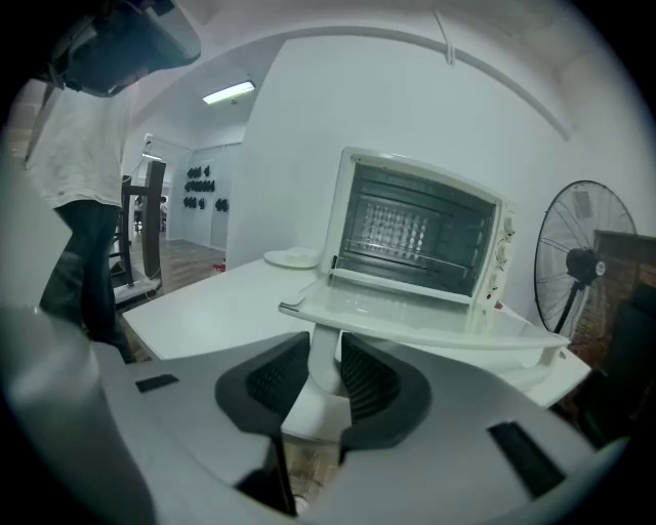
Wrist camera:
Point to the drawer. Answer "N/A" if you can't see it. N/A
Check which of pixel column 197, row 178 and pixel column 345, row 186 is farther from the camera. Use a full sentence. From the camera's viewpoint, the farther of pixel column 197, row 178 and pixel column 345, row 186 is pixel column 197, row 178.
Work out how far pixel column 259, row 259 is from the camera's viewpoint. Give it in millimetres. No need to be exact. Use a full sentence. The camera is separated from pixel column 259, row 259 by 385 mm.
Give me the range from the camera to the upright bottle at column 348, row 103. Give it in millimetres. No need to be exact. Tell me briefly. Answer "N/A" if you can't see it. N/A
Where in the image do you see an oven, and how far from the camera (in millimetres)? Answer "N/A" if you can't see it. column 419, row 231, 486 mm
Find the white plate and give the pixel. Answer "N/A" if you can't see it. column 290, row 256
